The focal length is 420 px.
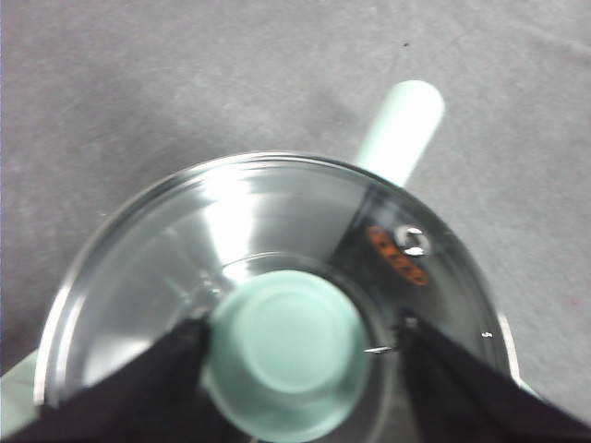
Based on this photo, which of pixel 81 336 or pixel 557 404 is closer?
pixel 81 336

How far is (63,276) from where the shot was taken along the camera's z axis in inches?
11.40

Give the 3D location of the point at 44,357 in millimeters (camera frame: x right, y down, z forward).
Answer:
(-85, 45, 139)

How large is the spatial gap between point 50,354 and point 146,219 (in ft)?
0.180

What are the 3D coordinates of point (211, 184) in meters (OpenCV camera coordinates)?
(-0.037, -0.015, 0.171)

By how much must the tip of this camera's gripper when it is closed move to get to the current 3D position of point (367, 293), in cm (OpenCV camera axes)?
(2.6, 0.1, 5.5)

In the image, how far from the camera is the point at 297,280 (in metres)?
0.113

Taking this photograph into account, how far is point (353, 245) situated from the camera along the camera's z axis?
18.2 cm

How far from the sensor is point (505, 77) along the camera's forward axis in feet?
1.273

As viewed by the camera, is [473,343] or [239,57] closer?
[473,343]

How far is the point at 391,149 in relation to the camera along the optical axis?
20.9 centimetres

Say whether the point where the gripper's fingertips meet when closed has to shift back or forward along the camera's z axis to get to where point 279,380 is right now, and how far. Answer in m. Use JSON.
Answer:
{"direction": "back", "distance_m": 0.021}

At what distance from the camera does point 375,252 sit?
6.89 inches

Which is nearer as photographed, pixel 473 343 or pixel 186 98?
pixel 473 343

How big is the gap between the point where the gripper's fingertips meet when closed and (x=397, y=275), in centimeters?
6.0

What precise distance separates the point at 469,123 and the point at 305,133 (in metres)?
0.144

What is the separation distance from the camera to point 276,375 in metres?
0.102

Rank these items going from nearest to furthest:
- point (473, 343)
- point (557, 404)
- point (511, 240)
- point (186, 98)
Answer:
point (473, 343)
point (557, 404)
point (511, 240)
point (186, 98)

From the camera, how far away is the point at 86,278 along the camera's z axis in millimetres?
147

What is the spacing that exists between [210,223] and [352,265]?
64 millimetres

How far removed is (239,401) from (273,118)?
278mm

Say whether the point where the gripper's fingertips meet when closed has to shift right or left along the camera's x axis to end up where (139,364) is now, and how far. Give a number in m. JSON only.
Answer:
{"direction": "left", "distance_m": 0.036}

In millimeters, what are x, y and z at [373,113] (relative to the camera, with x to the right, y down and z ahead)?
(61, -94, 362)

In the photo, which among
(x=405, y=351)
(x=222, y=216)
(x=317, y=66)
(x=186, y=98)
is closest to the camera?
(x=405, y=351)

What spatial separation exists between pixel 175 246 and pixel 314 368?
94 millimetres

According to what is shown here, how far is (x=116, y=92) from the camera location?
1.144 ft

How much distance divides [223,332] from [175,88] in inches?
11.63
